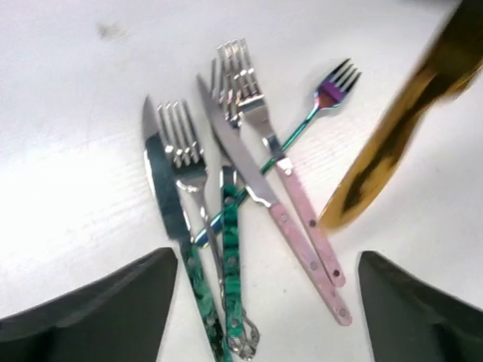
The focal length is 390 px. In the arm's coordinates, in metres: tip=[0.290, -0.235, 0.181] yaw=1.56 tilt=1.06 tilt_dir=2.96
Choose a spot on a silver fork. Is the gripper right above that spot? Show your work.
Silver fork: pixel (250, 100)
Where the gripper would land: (216, 265)
Gap right in the image ~ 0.024 m
Gap up in the image ~ 0.135 m
Image right, in the arm's axes = (cos(yaw), sin(yaw)) = (cos(1.56), sin(1.56)) = (0.011, 1.000)
Image up, in the arm's axes = (-sin(yaw), cos(yaw)) = (-1.000, 0.011)
Move = gap right * image right + gap up * image up = 0.024 * (0.011, 1.000) + 0.135 * (-1.000, 0.011) = (-0.135, 0.025) m
New position = tip + move = (0.290, -0.235) + (-0.135, 0.025) = (0.155, -0.210) m
Distance to move = sqrt((-0.135)**2 + 0.025**2) = 0.137 m
Lined up (within 0.02 m)? 0.137 >= 0.02, so no
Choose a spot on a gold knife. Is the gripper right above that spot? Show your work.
Gold knife: pixel (479, 22)
Where the gripper would land: (216, 265)
Gap right in the image ~ 0.036 m
Gap up in the image ~ 0.057 m
Image right, in the arm's axes = (cos(yaw), sin(yaw)) = (cos(1.56), sin(1.56)) = (0.011, 1.000)
Image up, in the arm's axes = (-sin(yaw), cos(yaw)) = (-1.000, 0.011)
Move = gap right * image right + gap up * image up = 0.036 * (0.011, 1.000) + 0.057 * (-1.000, 0.011) = (-0.057, 0.037) m
New position = tip + move = (0.290, -0.235) + (-0.057, 0.037) = (0.233, -0.198) m
Distance to move = sqrt((-0.057)**2 + 0.037**2) = 0.068 m
Lined up (within 0.02 m)? 0.068 >= 0.02, so no
